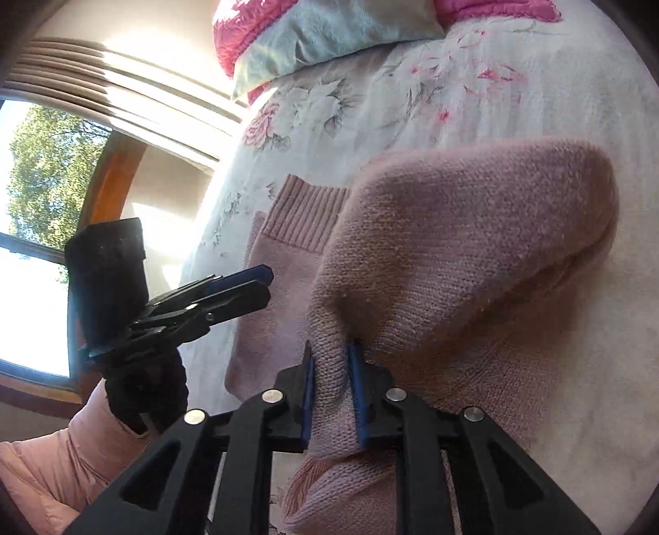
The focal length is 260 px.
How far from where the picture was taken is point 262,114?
1.264ft

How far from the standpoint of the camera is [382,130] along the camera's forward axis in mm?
249

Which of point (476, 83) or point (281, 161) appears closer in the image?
point (476, 83)

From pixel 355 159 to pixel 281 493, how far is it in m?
0.396

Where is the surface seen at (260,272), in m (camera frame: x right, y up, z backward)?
(-0.055, -0.004, -0.197)

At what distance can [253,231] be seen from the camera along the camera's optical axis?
0.967ft

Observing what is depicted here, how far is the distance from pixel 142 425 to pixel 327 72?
0.523 m

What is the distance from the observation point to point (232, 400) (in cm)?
29.5

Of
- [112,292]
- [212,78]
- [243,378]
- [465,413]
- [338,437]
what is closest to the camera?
[465,413]

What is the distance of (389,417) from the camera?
6.9cm

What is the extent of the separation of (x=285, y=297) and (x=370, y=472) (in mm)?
208

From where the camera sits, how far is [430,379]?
0.116 meters

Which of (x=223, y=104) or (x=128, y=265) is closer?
(x=128, y=265)

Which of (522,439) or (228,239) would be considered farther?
(228,239)

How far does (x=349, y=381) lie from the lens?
9.9 centimetres

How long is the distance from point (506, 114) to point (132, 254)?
336 mm

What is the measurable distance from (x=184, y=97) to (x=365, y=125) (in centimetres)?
92.3

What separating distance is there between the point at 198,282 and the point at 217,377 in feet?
0.633

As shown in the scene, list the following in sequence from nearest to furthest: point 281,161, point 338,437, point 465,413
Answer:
1. point 465,413
2. point 338,437
3. point 281,161

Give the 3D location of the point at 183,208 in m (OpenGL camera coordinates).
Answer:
(-0.638, 0.266, -0.971)

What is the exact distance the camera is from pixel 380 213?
0.338 feet

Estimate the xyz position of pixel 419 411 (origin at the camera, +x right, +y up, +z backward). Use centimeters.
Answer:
(2.8, -4.4, -6.7)

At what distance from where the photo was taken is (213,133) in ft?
2.829
